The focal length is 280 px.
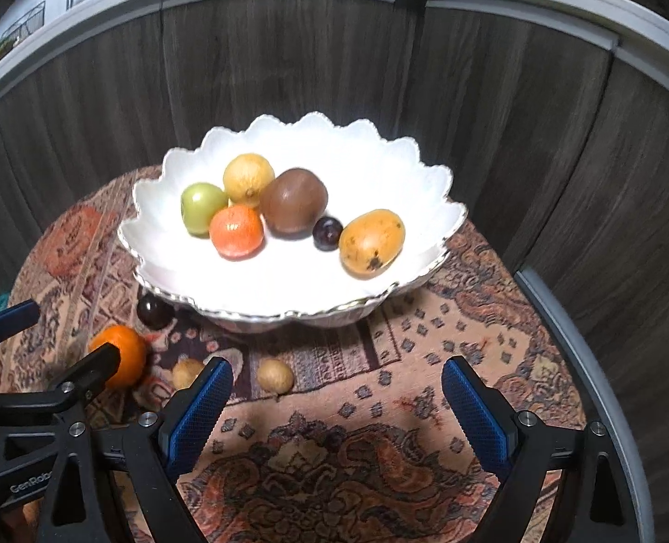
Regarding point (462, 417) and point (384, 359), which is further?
point (384, 359)

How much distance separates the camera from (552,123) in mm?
225

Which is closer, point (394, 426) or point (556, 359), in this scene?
point (394, 426)

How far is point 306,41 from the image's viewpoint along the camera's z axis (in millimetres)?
365

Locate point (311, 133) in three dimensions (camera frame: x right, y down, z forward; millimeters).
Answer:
(-28, -166, 314)

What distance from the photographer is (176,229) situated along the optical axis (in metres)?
0.23

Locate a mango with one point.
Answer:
(372, 242)

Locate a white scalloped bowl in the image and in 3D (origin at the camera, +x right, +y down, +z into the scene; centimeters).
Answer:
(287, 294), at (-3.6, 1.7, 21.6)

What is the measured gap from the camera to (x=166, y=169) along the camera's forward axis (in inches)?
9.34

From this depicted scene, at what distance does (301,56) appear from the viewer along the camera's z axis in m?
0.39

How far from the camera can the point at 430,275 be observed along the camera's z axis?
0.16 m

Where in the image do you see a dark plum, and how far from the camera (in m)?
(154, 311), 0.183 m

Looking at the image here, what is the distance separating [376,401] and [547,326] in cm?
30.0

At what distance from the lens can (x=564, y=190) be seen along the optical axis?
244 millimetres

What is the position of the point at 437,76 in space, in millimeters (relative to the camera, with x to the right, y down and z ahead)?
(174, -335, 381)

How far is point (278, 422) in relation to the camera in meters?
0.15

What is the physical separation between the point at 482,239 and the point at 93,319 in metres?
0.40

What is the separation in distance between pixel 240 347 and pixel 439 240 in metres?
0.16

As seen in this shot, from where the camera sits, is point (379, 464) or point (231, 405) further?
point (231, 405)

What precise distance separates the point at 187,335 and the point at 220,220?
9.5cm
